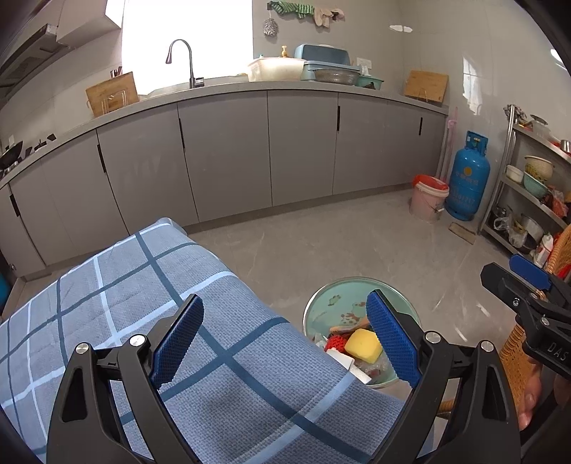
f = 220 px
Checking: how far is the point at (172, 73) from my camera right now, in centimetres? It's roughly 104 centimetres from the lens.
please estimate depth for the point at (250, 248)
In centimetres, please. Close to 110 centimetres.
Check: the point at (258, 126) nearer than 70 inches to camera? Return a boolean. true
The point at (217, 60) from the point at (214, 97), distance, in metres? They're about 0.65 metres apart.
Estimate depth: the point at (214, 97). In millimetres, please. Looks like 823 millimetres.
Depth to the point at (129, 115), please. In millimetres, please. About 703 millimetres.
